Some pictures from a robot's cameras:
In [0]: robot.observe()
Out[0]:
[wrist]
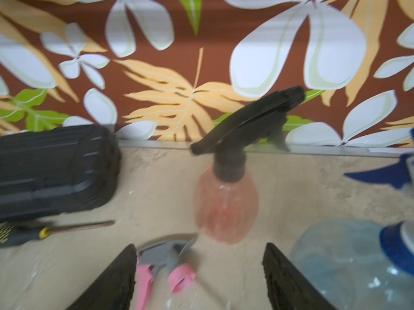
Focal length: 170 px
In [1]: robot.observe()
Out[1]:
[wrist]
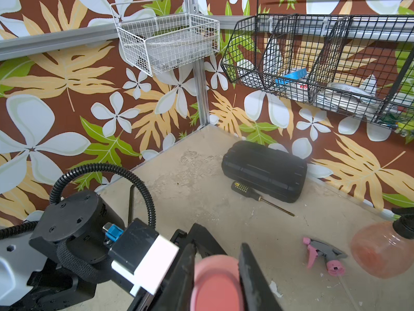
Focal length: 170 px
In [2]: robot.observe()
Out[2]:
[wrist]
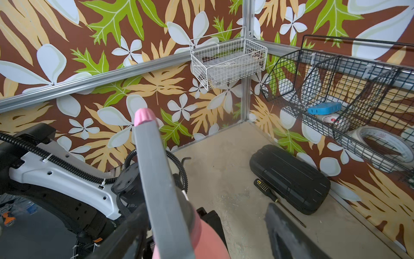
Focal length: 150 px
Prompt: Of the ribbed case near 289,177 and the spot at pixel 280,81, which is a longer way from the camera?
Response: The spot at pixel 280,81 is deeper.

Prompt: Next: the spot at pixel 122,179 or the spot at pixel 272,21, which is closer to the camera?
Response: That would be the spot at pixel 122,179.

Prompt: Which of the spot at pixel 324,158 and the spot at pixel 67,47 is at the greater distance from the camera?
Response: The more distant is the spot at pixel 324,158.

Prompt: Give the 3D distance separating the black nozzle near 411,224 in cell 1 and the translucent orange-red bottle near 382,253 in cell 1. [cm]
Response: They're about 7.9 cm apart.

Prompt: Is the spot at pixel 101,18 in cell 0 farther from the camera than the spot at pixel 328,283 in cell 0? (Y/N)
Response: Y

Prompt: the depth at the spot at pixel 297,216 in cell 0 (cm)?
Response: 27.4 cm or so.

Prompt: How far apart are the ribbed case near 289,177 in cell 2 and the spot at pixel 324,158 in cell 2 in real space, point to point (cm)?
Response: About 15.5 cm.

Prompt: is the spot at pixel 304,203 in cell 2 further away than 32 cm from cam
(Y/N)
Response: Y

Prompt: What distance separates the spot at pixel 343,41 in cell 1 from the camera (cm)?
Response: Its depth is about 35.1 cm.

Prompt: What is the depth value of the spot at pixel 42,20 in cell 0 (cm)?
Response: That's 24.0 cm.

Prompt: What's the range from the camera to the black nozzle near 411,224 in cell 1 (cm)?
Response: I'd estimate 28.0 cm.

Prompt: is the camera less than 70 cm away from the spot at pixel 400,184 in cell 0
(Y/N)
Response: Y

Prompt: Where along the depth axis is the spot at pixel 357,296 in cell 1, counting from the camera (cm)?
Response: 33.7 cm from the camera.

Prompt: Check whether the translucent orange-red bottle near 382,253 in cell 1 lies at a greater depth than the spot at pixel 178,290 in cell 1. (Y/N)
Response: Y

